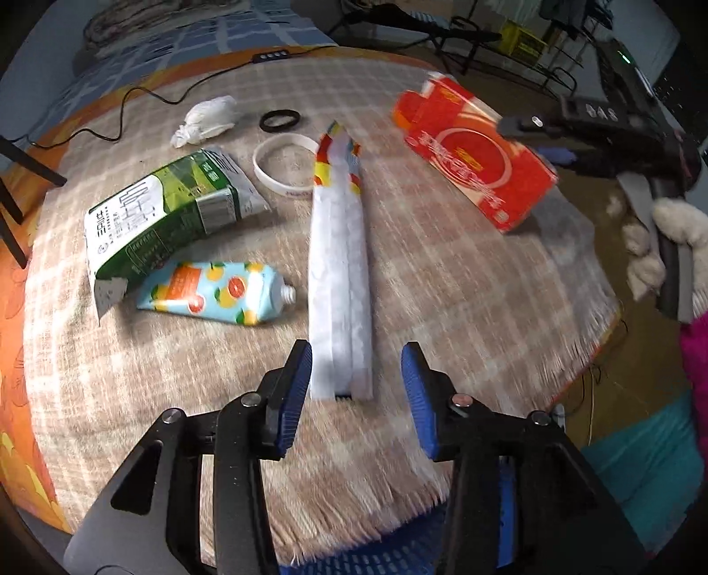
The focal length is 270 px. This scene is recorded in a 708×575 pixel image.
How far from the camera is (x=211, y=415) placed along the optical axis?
0.235ft

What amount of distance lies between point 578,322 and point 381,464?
22.9 cm

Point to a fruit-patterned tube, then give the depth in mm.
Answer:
[213,294], 144 mm

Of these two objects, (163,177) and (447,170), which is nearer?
(163,177)

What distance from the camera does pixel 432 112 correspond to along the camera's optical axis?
0.677 ft

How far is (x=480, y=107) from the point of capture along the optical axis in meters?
0.176

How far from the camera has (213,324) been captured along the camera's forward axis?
146mm

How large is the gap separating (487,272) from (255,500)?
212 millimetres

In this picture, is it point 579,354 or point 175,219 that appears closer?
point 175,219

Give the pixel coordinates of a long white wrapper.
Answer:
[341, 283]

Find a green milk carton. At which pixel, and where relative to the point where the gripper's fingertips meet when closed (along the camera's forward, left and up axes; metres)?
(164, 212), offset (-0.001, 0.113, 0.074)

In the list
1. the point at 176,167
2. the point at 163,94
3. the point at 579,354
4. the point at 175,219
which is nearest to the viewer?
the point at 175,219

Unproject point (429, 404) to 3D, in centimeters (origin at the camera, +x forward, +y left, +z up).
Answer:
(7.8, -2.3, -3.9)

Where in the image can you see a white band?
(283, 166)

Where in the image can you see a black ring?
(280,120)

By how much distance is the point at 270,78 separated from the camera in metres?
0.273

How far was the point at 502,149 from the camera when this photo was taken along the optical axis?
0.180 metres

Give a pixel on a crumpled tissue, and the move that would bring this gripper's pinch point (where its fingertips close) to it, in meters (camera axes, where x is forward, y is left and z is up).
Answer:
(204, 120), offset (0.055, 0.135, 0.177)

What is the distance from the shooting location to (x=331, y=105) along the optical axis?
0.856 feet

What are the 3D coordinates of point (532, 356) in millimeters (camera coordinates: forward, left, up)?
(182, -144, -63)

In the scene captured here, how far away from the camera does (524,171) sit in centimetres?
17.7

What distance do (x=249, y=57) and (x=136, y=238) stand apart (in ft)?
1.317

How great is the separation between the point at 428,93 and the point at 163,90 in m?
0.347
